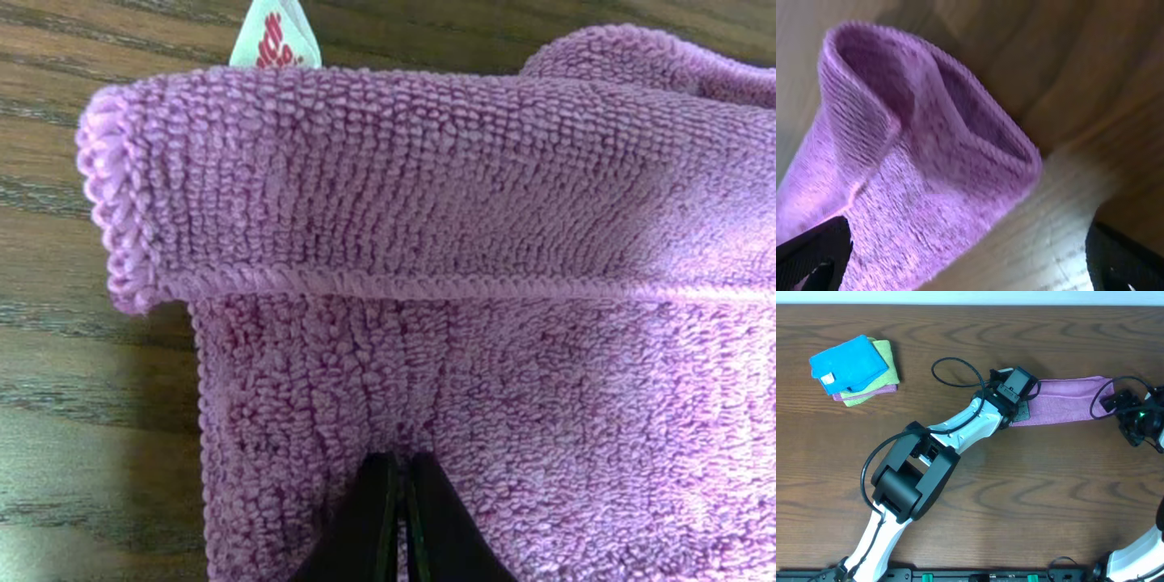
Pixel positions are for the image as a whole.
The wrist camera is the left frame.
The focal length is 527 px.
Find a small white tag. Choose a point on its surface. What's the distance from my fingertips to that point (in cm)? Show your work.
Where the fingertips would meet: pixel (387, 478), depth ≈ 9.5 cm
Small white tag: pixel (275, 33), depth ≈ 8.7 cm
Forward = object depth - fingertip depth = 8.7 - 9.5 = -0.8 cm
Right of the fingertips ≈ -1.8 cm
Down from the fingertips ≈ -7.7 cm
Straight-line distance = √(forward² + right² + down²) = √((-0.8)² + (-1.8)² + (-7.7)²) = 7.9 cm
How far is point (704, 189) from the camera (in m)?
0.09
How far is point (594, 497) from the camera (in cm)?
10.0
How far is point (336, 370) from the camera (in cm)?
8.4
